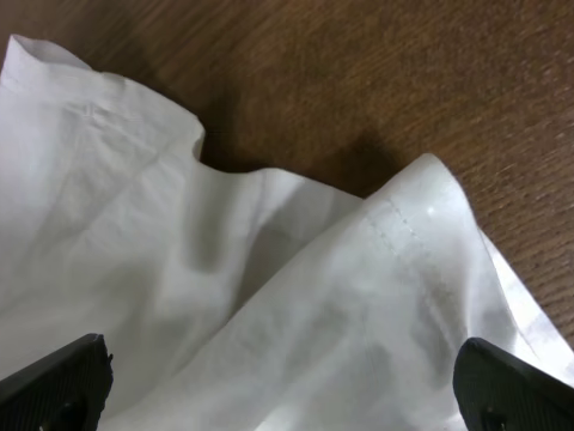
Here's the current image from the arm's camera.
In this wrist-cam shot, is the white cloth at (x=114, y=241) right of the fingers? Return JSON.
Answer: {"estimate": false}
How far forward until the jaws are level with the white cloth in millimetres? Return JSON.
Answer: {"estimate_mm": 64}
